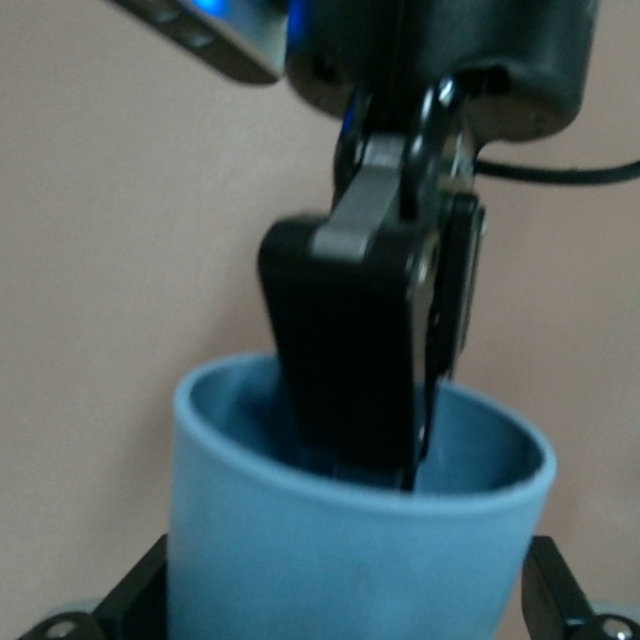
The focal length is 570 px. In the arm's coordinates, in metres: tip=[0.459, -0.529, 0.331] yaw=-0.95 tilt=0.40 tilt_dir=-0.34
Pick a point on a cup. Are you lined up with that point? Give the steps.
Cup: at (347, 585)
Going straight down, the gripper lands at: (358, 569)
Error right in the image ≈ -0.018 m
Error up in the image ≈ 0.012 m (measured parallel to the ground, though from here the point appears below the landing spot)
Image right, in the arm's axes = (cos(yaw), sin(yaw)) = (cos(-0.95), sin(-0.95)) = (0.582, -0.813)
Image up, in the arm's axes = (-sin(yaw), cos(yaw)) = (0.813, 0.582)
Move = error right · image right + error up · image up = -0.018 · (0.582, -0.813) + 0.012 · (0.813, 0.582) = (-0.001, 0.022) m
Goal = tip + move = (0.459, -0.529) + (-0.001, 0.022) = (0.458, -0.507) m
Length of the move = √((-0.001)² + 0.022²) = 0.022 m
Lined up (within 0.02 m)? 0.022 ≥ 0.02, so no
